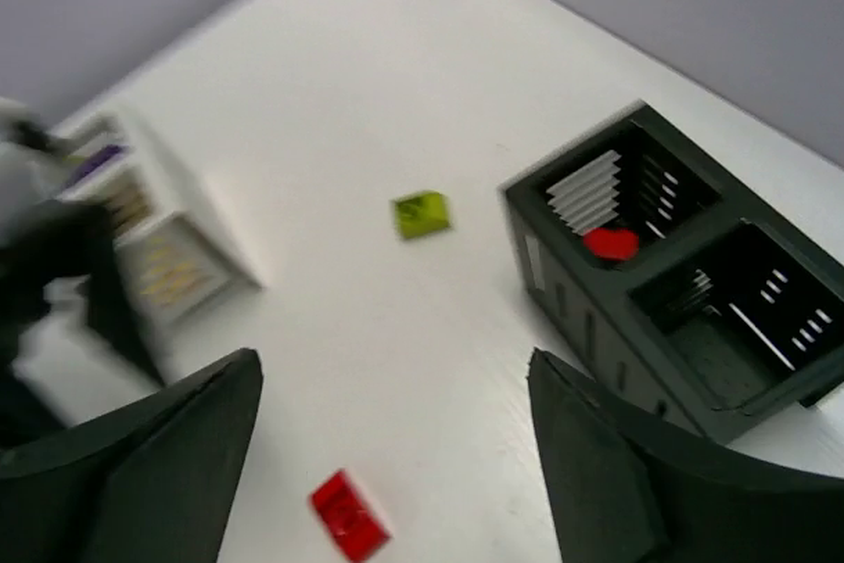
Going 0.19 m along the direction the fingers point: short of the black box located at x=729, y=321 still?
no
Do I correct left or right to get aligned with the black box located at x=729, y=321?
right
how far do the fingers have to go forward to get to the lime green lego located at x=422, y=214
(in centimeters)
29.3 cm
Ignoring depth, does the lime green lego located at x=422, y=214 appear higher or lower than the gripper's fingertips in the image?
higher
